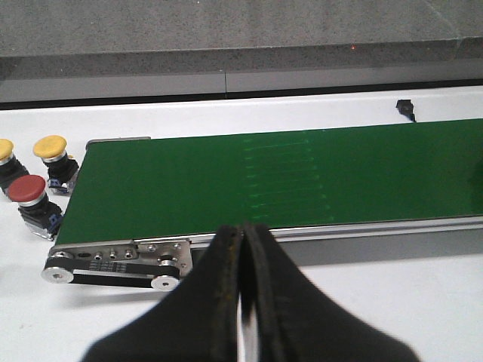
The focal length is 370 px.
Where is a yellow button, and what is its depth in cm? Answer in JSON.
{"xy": [50, 146], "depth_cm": 45.1}
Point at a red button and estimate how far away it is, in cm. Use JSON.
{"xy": [27, 188], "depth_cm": 40.0}
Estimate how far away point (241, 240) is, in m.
0.107
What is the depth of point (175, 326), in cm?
6.5
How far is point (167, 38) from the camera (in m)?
0.604
